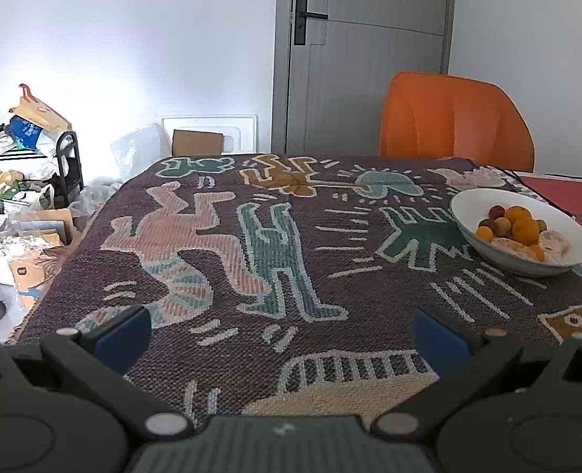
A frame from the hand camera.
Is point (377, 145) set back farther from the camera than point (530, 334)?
Yep.
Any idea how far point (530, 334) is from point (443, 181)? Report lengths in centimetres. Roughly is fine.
36 cm.
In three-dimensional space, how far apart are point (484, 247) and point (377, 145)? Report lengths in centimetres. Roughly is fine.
164 cm.
